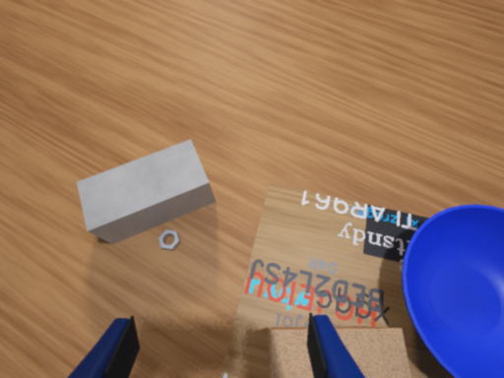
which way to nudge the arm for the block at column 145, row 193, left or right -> left
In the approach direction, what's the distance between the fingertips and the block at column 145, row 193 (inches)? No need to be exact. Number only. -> 7
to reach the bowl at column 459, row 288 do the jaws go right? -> yes
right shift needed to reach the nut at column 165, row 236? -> no
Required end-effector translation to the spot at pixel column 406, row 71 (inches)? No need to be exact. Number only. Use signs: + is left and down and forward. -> -9, -3, +14
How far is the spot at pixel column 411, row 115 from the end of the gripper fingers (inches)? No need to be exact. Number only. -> 15
